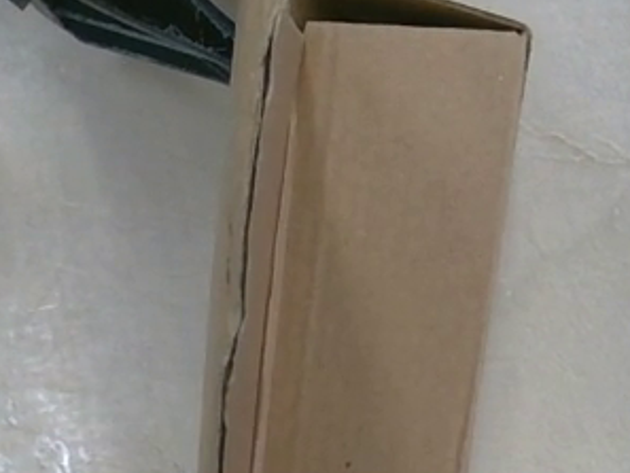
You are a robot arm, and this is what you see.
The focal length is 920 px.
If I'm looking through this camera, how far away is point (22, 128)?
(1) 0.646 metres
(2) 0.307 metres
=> 2
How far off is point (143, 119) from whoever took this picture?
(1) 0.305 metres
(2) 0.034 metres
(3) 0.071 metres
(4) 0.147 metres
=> 1
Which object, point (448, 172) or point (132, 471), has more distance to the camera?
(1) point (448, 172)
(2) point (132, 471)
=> 2
